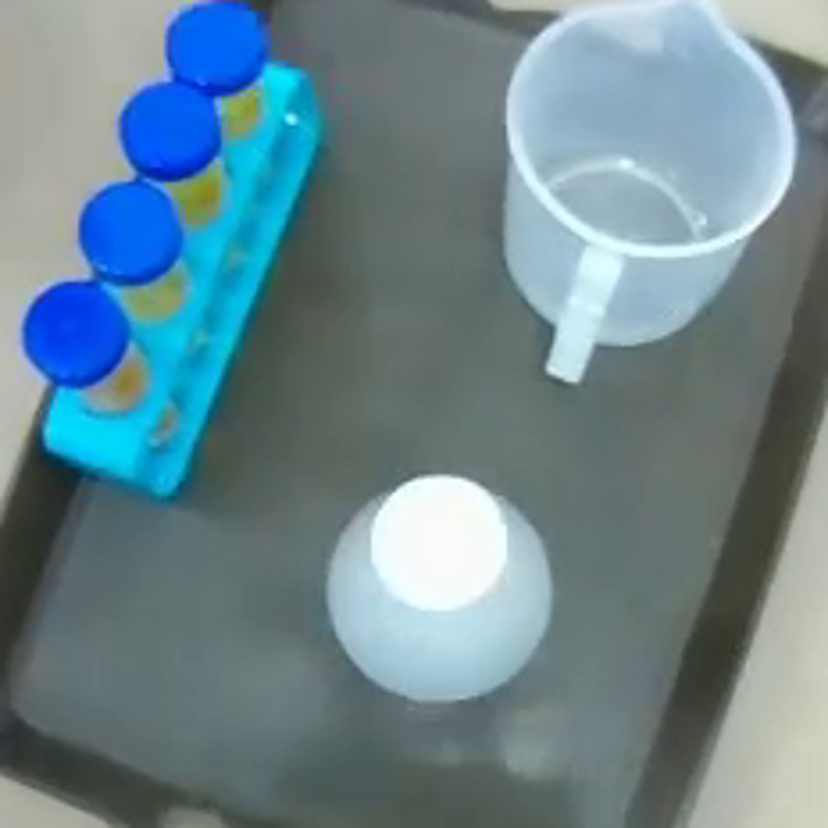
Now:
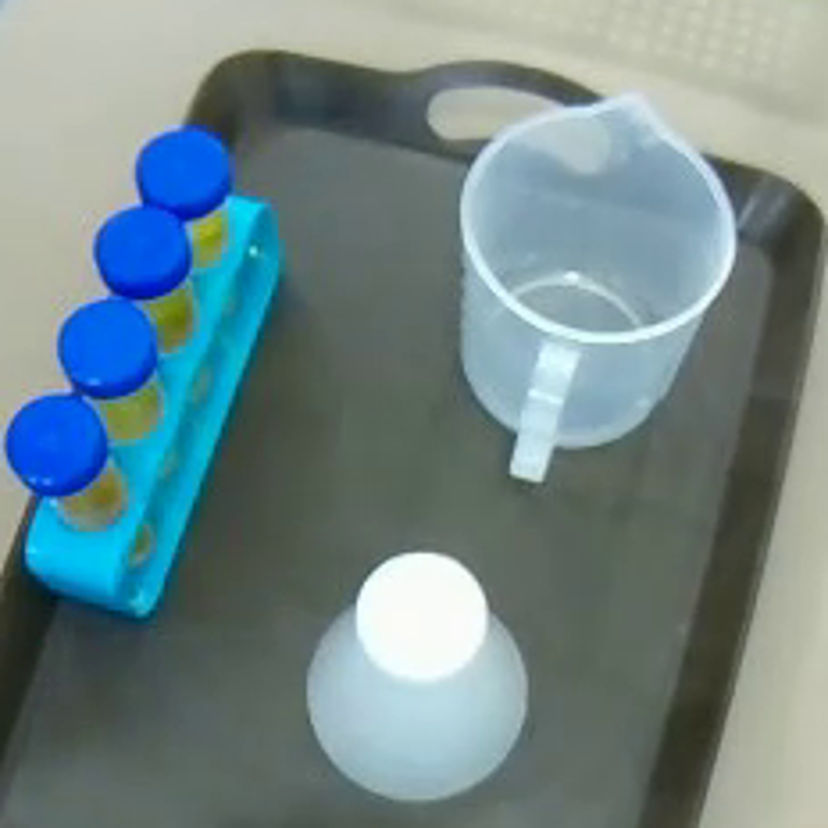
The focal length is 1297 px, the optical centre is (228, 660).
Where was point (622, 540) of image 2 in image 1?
[659, 444]
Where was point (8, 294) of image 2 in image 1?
[39, 155]
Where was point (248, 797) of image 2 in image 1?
[264, 685]
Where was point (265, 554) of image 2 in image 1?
[293, 438]
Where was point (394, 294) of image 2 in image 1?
[438, 172]
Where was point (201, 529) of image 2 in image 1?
[228, 409]
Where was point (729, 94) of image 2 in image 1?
out of view
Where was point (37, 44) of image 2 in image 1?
out of view
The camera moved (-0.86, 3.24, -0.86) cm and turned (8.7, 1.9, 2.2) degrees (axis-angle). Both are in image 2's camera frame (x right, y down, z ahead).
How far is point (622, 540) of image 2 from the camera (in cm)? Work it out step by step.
Same point in image 1: (659, 444)
Lens distortion: too large to triangulate
Depth: about 50.9 cm
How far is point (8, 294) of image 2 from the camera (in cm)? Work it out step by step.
Same point in image 1: (39, 155)
Lens distortion: too large to triangulate
Depth: about 57.5 cm
